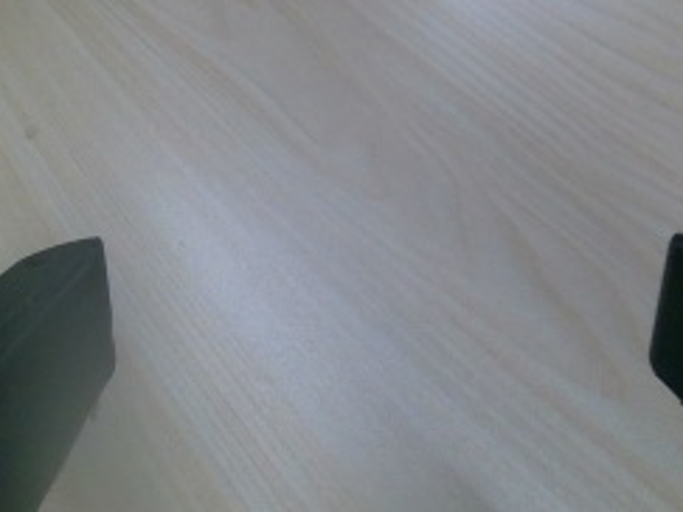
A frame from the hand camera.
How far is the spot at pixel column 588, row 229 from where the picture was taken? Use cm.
The camera is 20.5 centimetres from the spot at pixel column 588, row 229.
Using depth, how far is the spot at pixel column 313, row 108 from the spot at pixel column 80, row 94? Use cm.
approx 9.4 centimetres
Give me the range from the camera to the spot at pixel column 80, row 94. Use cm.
Roughly 23.8 centimetres.
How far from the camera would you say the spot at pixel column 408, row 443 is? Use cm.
It's about 17.1 centimetres away.
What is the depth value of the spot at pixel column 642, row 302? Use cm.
Roughly 19.1 centimetres from the viewpoint.
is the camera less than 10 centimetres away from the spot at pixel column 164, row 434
no
